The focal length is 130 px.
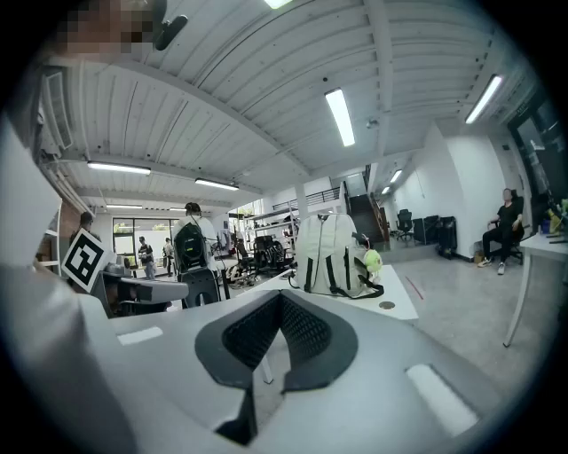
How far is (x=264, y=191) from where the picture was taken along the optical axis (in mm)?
4404

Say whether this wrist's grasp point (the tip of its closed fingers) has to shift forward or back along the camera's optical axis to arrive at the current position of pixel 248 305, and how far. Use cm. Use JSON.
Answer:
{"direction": "back", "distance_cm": 2.8}

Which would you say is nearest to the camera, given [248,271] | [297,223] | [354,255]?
[354,255]

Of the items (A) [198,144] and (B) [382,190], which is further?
(B) [382,190]

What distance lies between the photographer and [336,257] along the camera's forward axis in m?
0.55

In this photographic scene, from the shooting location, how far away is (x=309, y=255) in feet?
2.06

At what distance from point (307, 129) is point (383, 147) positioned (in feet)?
6.06

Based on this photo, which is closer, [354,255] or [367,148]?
[354,255]

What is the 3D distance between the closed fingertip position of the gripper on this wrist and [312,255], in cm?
54.3

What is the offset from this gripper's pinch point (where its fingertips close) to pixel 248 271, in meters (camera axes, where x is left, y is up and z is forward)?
(0.855, -1.169, 3.210)

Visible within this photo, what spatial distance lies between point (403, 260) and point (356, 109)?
3245 mm

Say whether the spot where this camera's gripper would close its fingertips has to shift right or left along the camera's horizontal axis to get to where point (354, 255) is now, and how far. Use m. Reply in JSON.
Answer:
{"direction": "right", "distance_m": 0.321}

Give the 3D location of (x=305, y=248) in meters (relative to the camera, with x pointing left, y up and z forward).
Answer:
(-0.119, -0.120, 0.660)

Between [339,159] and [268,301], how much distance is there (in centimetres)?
395.3

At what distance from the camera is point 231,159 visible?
2.62 meters

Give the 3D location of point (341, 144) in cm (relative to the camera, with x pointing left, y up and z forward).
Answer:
(-133.0, 182.1, 258.6)

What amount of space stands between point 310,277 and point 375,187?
530.8 cm

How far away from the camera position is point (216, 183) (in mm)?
2829

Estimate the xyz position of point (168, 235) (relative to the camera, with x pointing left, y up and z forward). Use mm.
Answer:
(4206, -386, 4048)

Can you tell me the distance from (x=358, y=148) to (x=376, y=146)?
1.598 feet

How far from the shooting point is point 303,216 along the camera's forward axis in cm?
381.0

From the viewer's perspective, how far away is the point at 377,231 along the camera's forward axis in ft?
14.06

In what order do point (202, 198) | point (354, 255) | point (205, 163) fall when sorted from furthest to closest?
point (202, 198) > point (205, 163) > point (354, 255)

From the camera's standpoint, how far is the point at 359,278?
1.564 ft

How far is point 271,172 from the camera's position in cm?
347.3

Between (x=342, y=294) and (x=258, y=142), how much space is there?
2652 mm
